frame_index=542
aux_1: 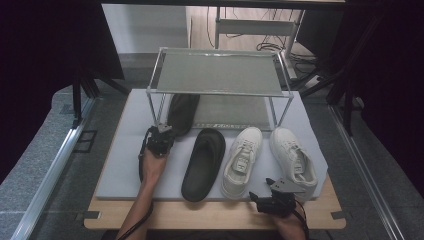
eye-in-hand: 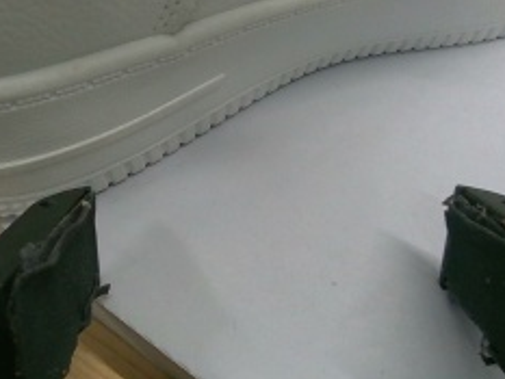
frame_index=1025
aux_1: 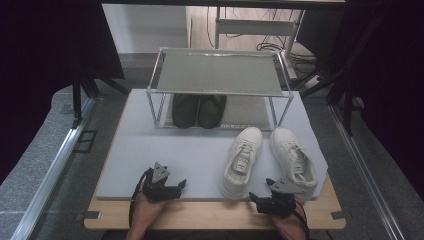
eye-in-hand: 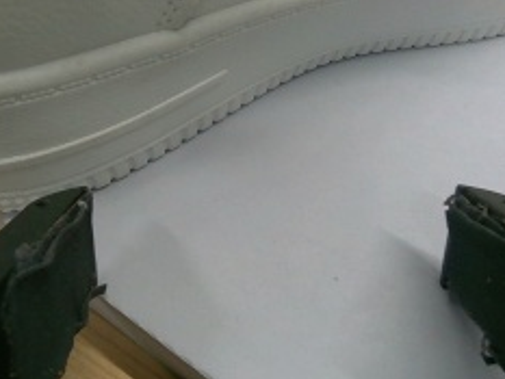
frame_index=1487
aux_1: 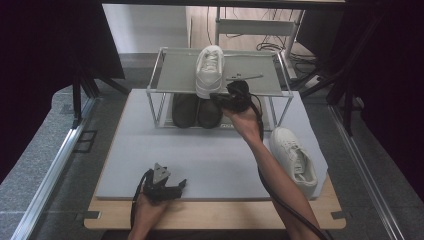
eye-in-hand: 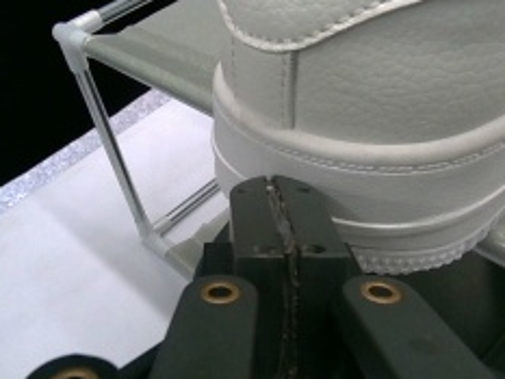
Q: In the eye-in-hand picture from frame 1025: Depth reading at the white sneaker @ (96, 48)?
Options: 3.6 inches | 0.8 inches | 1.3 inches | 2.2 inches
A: 3.6 inches
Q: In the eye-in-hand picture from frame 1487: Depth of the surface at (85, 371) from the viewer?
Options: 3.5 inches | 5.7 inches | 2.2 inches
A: 2.2 inches
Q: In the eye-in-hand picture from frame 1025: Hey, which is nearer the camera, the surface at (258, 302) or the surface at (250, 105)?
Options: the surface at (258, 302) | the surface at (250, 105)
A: the surface at (258, 302)
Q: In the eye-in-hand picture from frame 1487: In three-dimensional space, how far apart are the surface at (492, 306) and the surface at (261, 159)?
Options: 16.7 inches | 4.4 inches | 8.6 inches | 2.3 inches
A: 8.6 inches
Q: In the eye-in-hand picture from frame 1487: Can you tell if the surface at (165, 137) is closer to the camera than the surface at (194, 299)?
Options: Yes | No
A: No
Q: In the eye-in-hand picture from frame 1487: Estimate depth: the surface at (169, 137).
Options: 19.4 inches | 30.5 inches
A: 19.4 inches
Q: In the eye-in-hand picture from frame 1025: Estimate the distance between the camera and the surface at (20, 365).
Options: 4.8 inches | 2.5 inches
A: 2.5 inches
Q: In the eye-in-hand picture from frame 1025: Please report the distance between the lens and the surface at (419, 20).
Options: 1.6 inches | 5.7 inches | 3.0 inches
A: 5.7 inches
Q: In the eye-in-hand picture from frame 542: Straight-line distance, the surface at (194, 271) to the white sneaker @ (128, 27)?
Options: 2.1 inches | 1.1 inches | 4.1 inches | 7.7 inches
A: 2.1 inches
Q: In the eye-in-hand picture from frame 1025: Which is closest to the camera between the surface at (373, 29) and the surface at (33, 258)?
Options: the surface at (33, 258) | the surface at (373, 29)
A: the surface at (33, 258)
